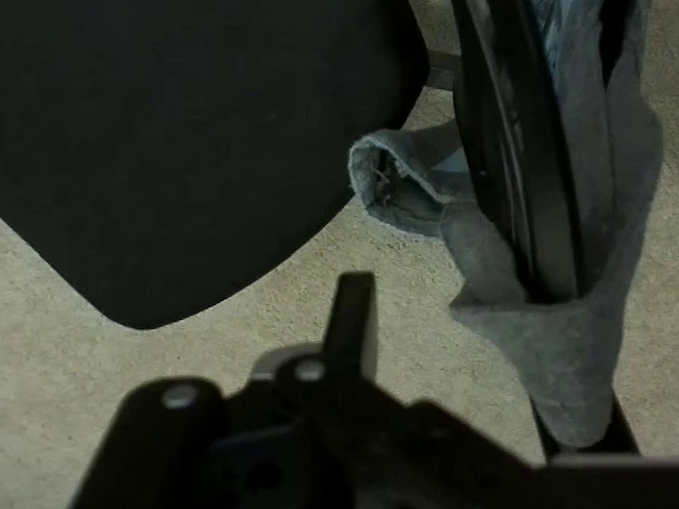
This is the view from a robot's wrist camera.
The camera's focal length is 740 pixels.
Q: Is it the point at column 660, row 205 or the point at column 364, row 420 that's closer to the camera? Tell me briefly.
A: I'd say the point at column 364, row 420.
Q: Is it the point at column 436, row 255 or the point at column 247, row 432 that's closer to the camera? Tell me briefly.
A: I'd say the point at column 247, row 432.
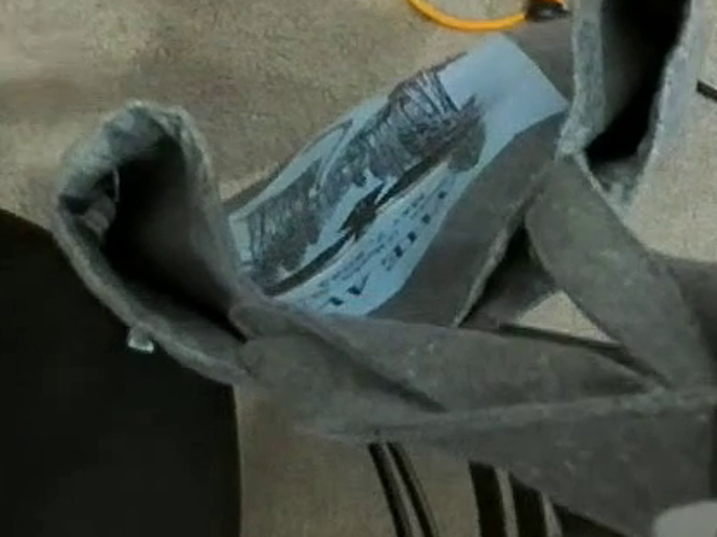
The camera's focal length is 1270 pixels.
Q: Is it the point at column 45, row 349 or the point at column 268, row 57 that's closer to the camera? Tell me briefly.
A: I'd say the point at column 45, row 349.
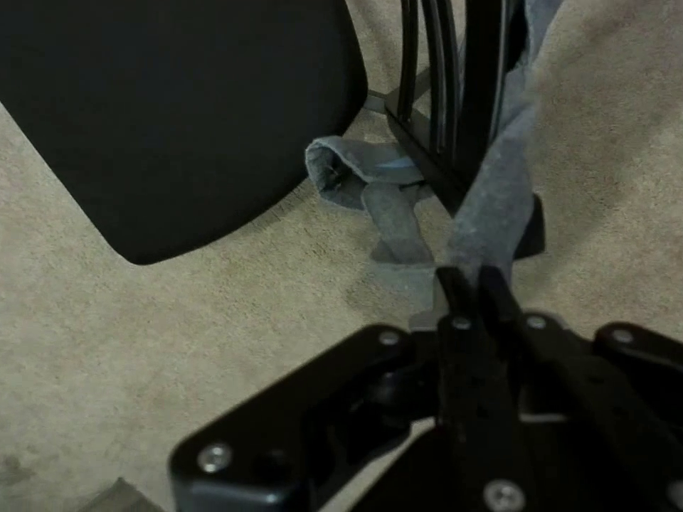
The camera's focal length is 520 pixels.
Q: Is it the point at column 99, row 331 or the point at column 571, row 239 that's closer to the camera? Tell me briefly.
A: I'd say the point at column 571, row 239.
